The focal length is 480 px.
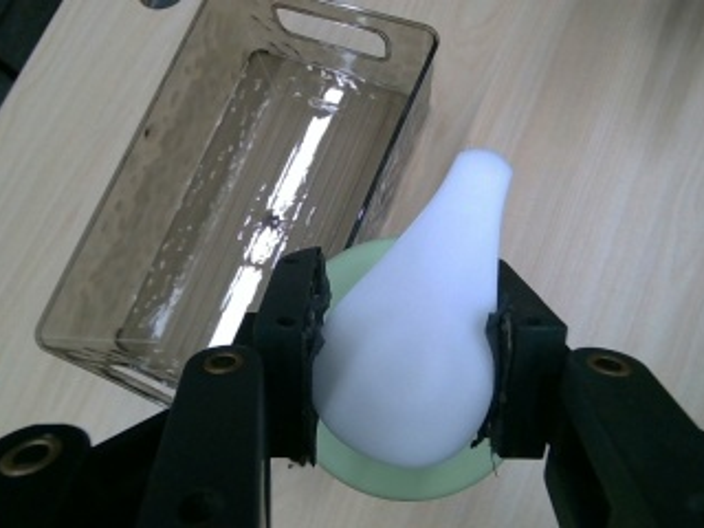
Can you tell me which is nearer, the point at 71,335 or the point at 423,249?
the point at 423,249

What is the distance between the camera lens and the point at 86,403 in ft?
1.13

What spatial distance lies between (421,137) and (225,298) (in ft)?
0.61

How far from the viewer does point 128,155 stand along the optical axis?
291mm

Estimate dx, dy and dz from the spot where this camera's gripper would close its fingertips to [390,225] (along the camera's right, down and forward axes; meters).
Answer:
(0.019, -0.035, 0.227)

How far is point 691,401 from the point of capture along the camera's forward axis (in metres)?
0.29

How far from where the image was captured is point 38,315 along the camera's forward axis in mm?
362

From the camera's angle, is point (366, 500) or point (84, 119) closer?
point (366, 500)

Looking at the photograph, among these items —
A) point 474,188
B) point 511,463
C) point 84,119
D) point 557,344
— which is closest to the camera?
point 557,344

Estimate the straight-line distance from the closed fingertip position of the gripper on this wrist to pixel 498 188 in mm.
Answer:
38

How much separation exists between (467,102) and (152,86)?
253 mm

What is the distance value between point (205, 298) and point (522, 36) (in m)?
0.31

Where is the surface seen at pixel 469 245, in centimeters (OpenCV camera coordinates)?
(2.4, -0.4, 9.8)

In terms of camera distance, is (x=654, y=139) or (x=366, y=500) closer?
(x=366, y=500)

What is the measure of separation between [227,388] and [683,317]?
331 millimetres

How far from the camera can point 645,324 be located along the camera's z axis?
12.06 inches

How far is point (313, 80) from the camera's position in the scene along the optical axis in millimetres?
370

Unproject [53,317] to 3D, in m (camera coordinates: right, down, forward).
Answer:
(-0.178, 0.032, 0.281)

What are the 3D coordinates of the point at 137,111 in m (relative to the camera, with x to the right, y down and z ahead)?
(-0.176, -0.125, 0.387)

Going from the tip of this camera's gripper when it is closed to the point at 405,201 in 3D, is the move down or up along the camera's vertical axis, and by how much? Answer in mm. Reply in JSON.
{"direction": "up", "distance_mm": 52}

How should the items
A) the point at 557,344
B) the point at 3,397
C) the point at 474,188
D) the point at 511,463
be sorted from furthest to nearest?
the point at 3,397, the point at 511,463, the point at 474,188, the point at 557,344

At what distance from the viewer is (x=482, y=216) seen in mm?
106

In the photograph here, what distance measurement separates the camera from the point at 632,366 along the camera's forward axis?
0.234ft

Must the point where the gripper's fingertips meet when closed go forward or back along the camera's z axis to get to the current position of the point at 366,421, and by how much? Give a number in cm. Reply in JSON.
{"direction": "back", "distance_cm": 2.8}

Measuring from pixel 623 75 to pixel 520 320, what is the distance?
343 millimetres

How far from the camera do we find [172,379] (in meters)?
0.33

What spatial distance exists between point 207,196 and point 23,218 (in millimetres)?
160
